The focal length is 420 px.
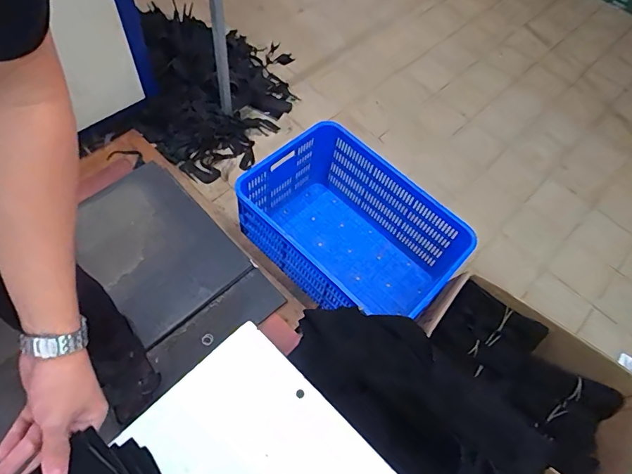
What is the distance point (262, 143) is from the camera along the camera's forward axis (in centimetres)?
175.5

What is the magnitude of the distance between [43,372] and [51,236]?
5.37 inches

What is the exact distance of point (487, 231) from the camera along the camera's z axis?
1.582 meters

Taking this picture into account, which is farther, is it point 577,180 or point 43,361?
point 577,180

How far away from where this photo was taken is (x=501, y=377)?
1062mm

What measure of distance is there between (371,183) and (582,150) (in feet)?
3.197

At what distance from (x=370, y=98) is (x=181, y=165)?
0.865m

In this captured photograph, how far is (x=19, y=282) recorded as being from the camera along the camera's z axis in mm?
385

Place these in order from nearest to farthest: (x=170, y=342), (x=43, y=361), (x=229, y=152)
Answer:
(x=43, y=361), (x=170, y=342), (x=229, y=152)

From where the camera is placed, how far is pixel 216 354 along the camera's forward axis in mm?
545

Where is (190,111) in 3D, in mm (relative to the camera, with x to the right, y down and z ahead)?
(-485, -485, 1631)

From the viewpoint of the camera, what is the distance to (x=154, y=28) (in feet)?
6.005

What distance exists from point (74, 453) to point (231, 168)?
132.3 centimetres

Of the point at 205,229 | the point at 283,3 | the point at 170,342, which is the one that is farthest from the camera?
the point at 283,3

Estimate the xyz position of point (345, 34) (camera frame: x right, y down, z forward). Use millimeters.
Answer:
(148, -1024, 2139)

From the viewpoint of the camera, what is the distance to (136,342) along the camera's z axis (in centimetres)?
110.4

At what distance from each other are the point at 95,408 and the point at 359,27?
7.222ft

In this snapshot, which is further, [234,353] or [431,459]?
[431,459]

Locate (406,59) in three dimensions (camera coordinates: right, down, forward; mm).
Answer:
(422, -829, 1972)

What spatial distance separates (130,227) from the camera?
1.253 m

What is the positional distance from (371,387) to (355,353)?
0.112m

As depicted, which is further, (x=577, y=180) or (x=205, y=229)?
(x=577, y=180)

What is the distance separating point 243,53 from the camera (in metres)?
1.945
